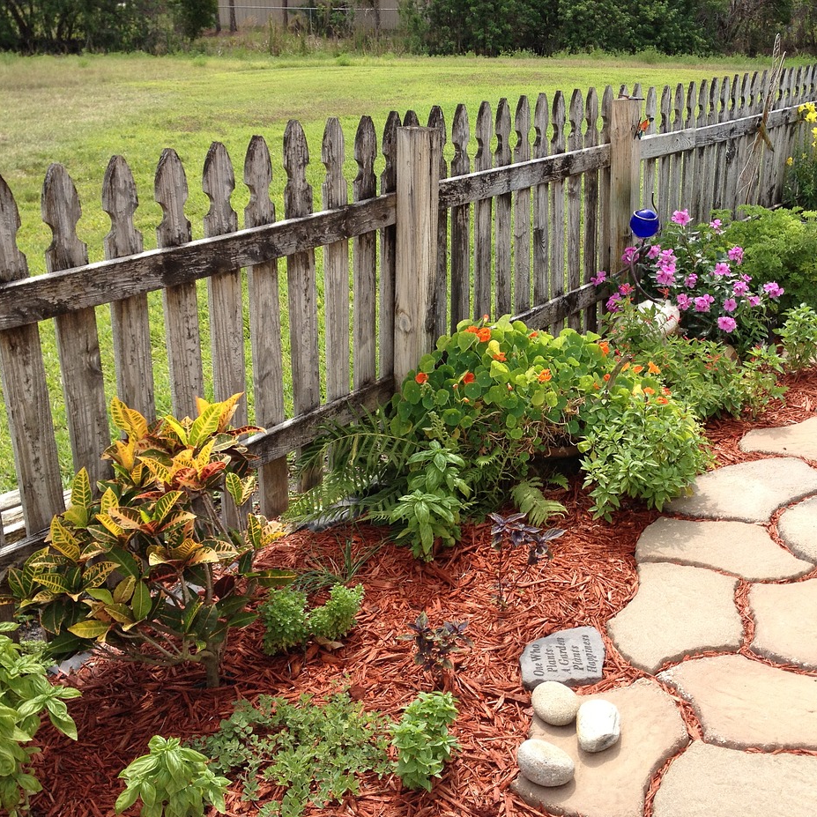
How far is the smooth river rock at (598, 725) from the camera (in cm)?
262.7
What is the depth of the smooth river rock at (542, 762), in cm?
249.0
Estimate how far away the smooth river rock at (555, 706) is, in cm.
273.0
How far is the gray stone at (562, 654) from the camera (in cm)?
296.9
